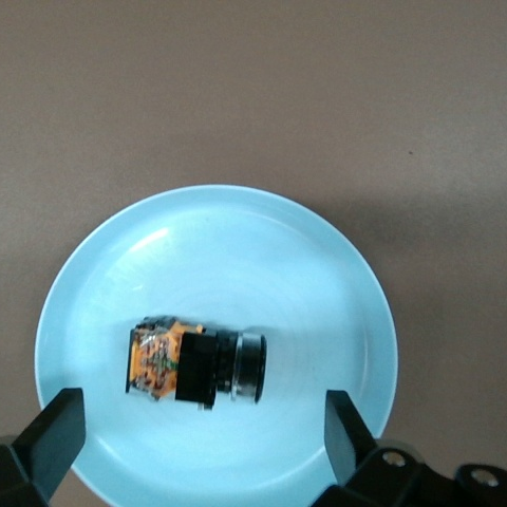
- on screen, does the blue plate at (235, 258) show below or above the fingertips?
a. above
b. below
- a.
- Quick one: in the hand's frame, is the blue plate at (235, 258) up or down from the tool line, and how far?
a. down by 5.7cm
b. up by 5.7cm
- b.
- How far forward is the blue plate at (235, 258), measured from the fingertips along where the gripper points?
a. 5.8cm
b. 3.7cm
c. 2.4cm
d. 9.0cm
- a.
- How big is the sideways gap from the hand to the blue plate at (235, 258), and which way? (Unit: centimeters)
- right by 1.3cm
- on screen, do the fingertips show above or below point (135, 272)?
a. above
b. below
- b.
